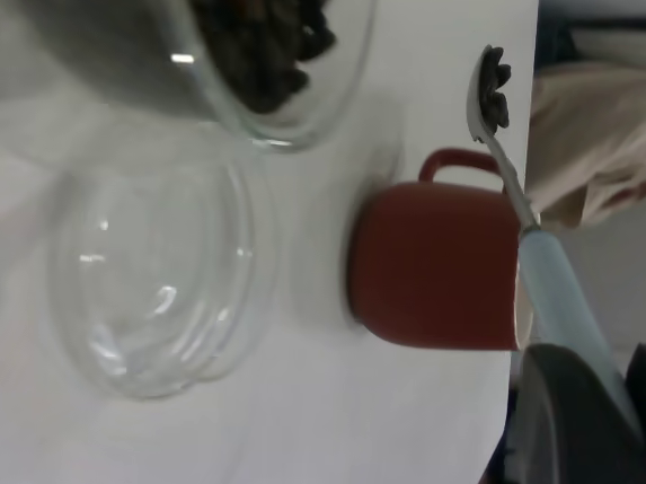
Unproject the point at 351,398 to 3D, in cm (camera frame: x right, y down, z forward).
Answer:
(1.6, 8.9, 39.1)

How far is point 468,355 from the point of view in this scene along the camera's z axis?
0.674 meters

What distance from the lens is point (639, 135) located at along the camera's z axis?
1.035m

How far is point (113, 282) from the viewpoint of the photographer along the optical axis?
0.204 metres

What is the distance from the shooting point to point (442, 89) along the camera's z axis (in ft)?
1.649

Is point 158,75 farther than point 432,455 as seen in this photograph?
No

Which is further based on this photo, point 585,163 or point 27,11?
point 585,163

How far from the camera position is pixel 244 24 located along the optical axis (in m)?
0.122

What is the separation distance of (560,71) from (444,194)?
33.29 inches

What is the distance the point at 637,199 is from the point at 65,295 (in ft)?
3.881

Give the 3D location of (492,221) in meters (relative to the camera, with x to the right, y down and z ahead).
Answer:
(0.083, -0.010, 0.337)

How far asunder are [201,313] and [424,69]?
0.278 meters

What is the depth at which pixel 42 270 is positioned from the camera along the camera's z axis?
18.0 centimetres

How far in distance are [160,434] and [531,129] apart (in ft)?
3.249

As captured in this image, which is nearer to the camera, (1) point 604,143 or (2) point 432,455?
(2) point 432,455

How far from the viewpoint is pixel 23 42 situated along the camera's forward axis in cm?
16.6

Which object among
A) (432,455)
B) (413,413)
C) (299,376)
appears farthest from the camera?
(432,455)

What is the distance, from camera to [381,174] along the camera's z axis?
0.402 metres

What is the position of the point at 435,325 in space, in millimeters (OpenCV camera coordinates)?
(56, 42, 345)

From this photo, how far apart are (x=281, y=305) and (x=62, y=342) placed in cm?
12.4

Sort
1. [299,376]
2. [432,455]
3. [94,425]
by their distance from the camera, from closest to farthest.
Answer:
1. [94,425]
2. [299,376]
3. [432,455]

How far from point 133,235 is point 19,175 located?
0.146 feet

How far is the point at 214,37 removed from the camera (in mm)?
115
